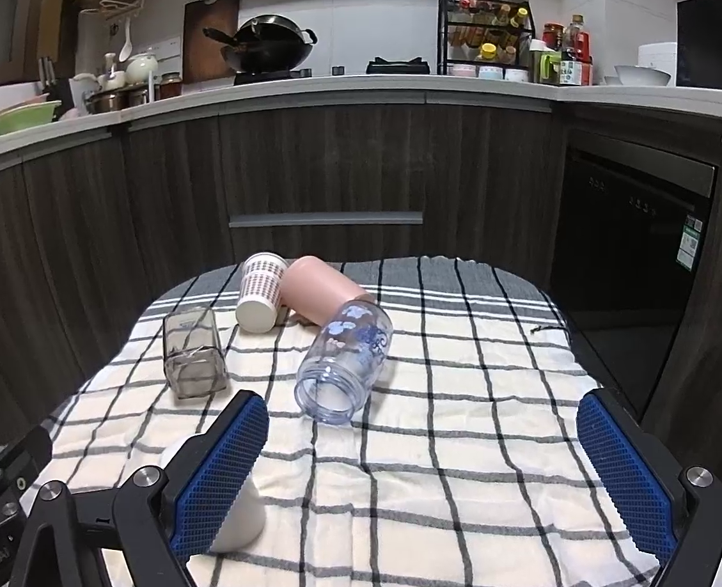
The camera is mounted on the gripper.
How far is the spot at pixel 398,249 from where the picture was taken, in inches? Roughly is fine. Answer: 46 inches
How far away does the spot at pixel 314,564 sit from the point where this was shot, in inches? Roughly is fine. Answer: 8 inches
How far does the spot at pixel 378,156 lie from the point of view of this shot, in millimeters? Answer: 1045 millimeters
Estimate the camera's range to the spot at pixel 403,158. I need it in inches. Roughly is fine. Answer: 41 inches
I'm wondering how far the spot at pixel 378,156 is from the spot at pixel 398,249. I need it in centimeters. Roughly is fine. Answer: 28 centimeters
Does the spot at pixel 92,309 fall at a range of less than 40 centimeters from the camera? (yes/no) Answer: no
